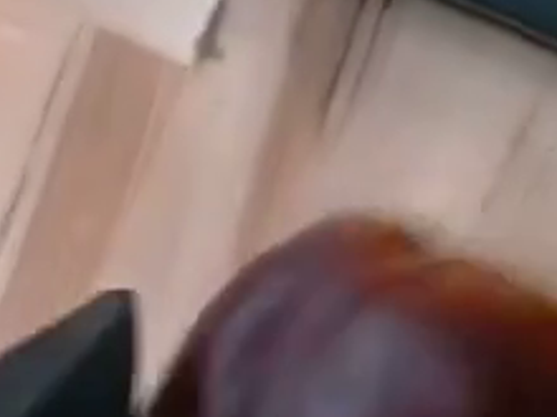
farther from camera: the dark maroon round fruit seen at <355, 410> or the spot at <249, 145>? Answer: I'd go with the spot at <249, 145>.
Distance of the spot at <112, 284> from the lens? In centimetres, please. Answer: 15.4 cm from the camera.
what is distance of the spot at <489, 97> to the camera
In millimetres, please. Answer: It's 131 mm away.
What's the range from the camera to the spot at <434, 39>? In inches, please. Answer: 5.2 in or so.
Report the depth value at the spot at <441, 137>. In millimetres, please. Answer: Close to 134 mm.
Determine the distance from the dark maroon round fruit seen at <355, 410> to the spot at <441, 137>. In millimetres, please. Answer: I get 62 mm.
